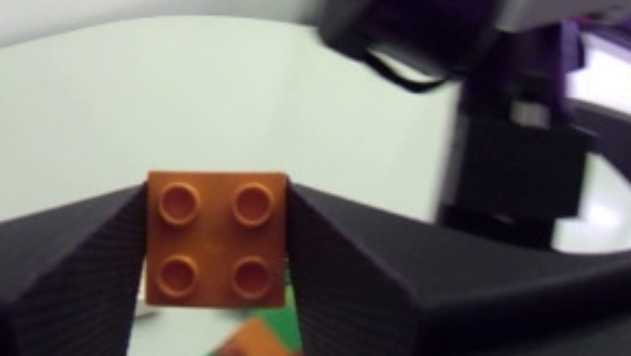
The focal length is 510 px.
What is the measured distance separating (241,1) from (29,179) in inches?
33.67

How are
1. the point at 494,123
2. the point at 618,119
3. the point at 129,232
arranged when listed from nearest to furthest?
the point at 129,232 → the point at 494,123 → the point at 618,119

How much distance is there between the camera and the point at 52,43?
0.64 meters

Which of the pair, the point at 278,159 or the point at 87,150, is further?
the point at 278,159

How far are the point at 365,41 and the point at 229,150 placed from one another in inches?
15.00

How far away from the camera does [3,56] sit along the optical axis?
22.32 inches

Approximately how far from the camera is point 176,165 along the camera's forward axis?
0.49 meters

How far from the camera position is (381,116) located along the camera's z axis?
2.384 ft

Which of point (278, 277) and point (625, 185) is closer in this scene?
point (278, 277)

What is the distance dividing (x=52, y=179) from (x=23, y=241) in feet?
1.33

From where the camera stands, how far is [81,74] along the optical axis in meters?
0.59

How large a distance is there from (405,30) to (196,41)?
2.226 feet

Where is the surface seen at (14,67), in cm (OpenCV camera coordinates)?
(-38.6, -13.0, 55.6)

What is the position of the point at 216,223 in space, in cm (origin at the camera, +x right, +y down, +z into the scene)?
(-2.1, 1.0, 10.9)

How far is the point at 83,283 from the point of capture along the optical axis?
0.216ft

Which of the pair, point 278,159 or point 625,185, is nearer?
point 278,159

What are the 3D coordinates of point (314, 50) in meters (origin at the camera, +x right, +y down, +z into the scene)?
(0.000, -0.231, 0.901)

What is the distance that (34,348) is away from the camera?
0.05m

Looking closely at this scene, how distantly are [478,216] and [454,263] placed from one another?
119 millimetres

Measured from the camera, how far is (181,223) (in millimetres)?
107

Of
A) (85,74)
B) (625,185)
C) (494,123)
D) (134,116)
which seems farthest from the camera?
(625,185)

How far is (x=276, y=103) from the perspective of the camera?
0.67m

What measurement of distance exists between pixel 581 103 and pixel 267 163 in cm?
96.8
